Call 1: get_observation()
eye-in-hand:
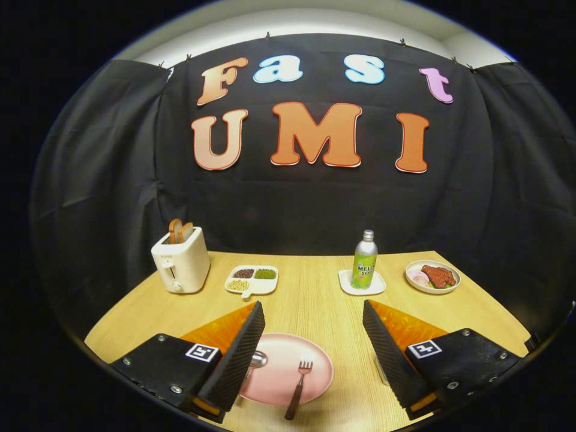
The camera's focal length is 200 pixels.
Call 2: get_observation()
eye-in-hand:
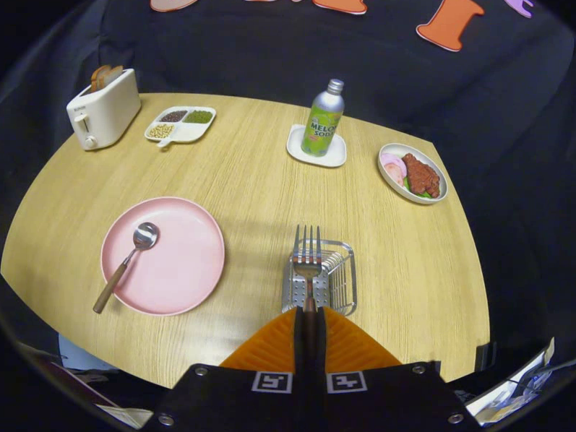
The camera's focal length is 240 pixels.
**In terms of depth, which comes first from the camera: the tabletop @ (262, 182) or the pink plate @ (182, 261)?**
The pink plate.

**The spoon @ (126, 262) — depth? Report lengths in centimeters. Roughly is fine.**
28 cm.

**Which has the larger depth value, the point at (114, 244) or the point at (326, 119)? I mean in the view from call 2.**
The point at (326, 119).

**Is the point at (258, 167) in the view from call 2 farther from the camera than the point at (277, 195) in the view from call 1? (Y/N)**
N.

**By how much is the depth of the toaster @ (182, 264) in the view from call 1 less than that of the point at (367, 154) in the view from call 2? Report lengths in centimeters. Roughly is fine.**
9 cm.

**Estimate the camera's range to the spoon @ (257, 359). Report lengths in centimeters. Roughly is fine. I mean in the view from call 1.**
26 cm.

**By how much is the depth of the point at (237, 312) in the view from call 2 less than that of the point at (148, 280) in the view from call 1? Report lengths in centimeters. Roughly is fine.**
20 cm.

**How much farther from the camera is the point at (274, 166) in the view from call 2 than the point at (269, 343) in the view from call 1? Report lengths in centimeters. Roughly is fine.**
17 cm.

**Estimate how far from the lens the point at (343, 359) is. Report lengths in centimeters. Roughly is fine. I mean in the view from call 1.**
25 cm.

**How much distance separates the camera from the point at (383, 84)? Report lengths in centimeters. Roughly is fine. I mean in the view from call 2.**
55 cm.

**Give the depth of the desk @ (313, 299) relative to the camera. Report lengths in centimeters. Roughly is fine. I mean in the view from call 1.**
45 cm.

